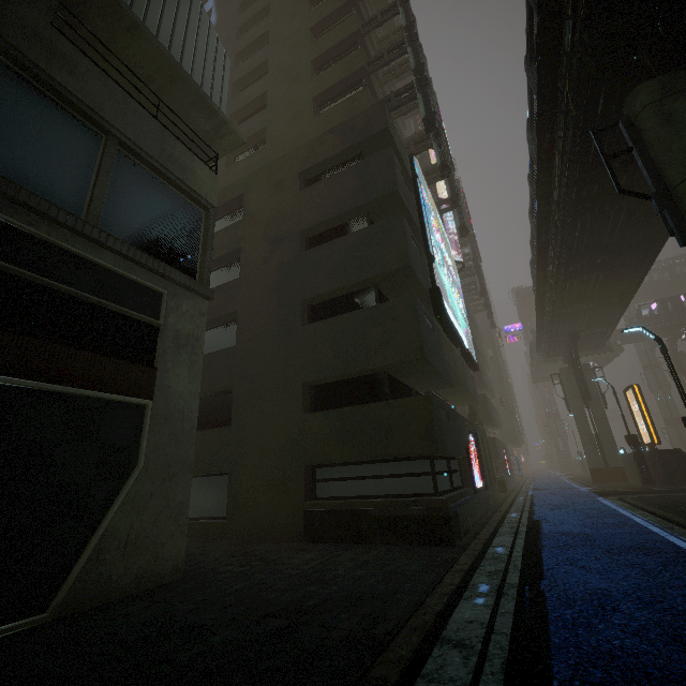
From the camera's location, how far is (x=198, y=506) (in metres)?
12.4

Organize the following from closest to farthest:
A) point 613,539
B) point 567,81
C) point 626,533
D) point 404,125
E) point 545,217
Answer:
1. point 613,539
2. point 626,533
3. point 567,81
4. point 545,217
5. point 404,125

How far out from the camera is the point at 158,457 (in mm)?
6680

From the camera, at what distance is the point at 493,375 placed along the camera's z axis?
4156 centimetres

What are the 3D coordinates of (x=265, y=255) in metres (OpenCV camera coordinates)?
(-3.11, -3.50, 13.74)

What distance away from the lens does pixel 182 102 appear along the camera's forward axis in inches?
384

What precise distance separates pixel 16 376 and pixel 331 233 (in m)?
10.3

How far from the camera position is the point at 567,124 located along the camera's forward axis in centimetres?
1066

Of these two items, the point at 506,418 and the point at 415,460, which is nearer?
the point at 415,460

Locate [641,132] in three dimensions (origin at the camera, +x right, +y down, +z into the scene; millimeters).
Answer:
(6381, -4502, 7332)

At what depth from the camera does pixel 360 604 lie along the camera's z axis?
4648mm

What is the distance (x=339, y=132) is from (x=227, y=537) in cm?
1527

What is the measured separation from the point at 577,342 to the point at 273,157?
25.6 m

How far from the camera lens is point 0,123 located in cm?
577

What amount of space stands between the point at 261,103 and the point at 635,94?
1983 cm

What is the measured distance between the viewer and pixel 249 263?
46.2 ft

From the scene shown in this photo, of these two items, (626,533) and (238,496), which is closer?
(626,533)

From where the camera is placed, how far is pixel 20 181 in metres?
5.85

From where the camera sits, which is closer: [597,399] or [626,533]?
[626,533]

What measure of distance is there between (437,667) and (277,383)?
29.8ft

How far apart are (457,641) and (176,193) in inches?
409

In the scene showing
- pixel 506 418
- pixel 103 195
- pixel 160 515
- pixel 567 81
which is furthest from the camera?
pixel 506 418

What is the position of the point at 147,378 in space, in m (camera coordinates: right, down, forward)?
(-3.90, 0.72, 6.84)
